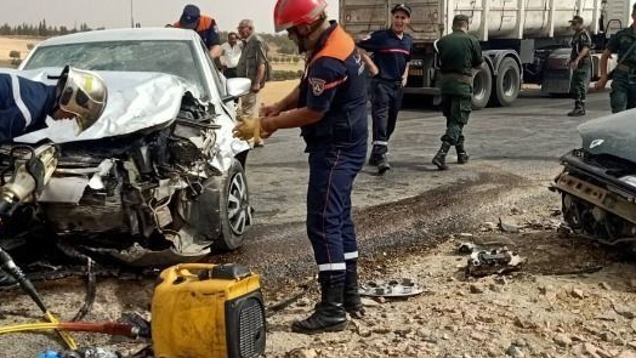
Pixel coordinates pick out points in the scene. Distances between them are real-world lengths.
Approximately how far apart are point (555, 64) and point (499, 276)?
12773mm

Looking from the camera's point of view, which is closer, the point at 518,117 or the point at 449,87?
the point at 449,87

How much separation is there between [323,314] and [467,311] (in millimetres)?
847

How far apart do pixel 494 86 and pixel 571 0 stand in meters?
3.57

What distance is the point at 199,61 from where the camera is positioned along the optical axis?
19.4 ft

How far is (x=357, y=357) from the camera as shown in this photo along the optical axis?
3641 millimetres

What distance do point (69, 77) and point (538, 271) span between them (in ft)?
10.5

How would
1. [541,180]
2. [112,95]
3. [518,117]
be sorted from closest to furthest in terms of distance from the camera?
[112,95] → [541,180] → [518,117]

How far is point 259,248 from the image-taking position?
551 centimetres

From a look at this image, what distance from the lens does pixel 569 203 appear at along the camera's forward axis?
539 centimetres

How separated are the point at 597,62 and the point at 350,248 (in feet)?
48.3

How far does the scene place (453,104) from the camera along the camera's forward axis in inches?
325

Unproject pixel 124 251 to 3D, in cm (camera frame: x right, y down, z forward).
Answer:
(-121, 46, 466)

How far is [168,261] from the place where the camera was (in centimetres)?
475

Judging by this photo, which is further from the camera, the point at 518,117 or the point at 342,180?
the point at 518,117

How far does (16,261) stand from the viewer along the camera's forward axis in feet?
16.4

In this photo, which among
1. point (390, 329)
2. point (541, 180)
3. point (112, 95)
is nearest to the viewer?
point (390, 329)

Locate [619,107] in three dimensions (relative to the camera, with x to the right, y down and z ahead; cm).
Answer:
(341, -81, 820)

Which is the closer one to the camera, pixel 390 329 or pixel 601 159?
pixel 390 329

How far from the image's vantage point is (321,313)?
4.00m

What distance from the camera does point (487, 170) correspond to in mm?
8304

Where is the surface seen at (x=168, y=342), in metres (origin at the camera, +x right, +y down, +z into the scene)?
(-0.70, 0.77, 3.48)

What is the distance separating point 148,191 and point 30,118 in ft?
2.49
